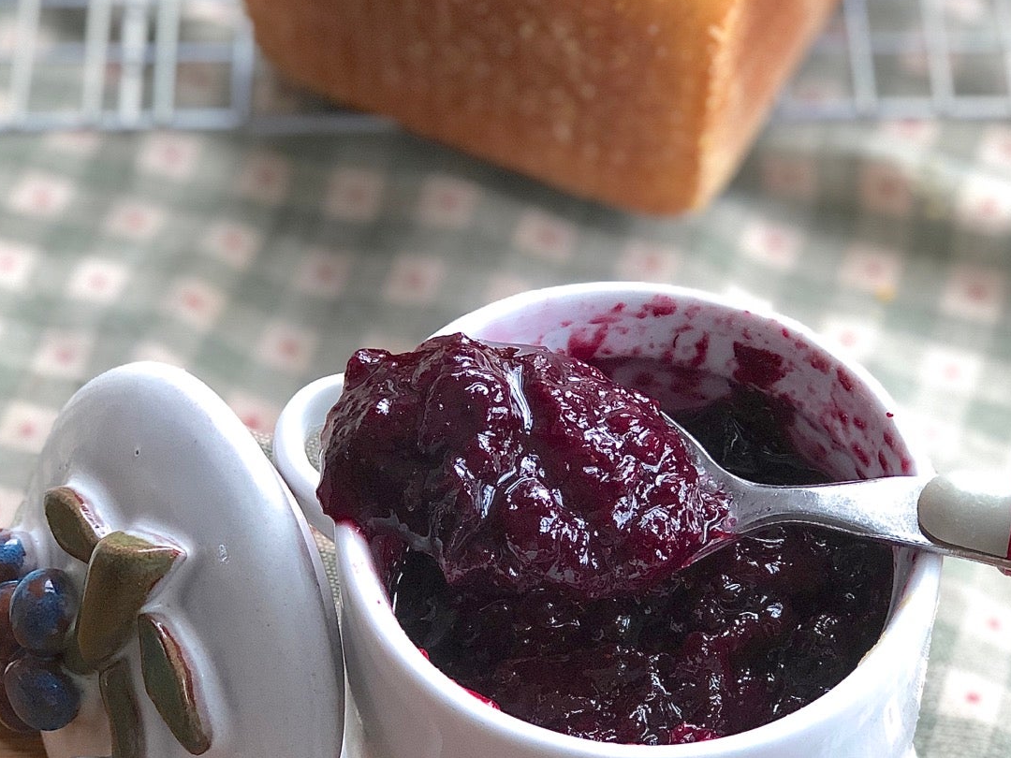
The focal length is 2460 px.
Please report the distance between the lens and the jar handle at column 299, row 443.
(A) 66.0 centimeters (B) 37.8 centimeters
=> (B)
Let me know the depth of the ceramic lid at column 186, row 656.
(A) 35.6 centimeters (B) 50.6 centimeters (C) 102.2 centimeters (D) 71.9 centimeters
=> (A)
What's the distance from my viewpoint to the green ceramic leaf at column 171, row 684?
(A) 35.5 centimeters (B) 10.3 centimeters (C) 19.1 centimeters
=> (A)
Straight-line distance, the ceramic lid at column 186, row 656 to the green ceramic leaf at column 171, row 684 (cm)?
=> 0.5 centimeters
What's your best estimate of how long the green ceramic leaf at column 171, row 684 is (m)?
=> 0.022 meters
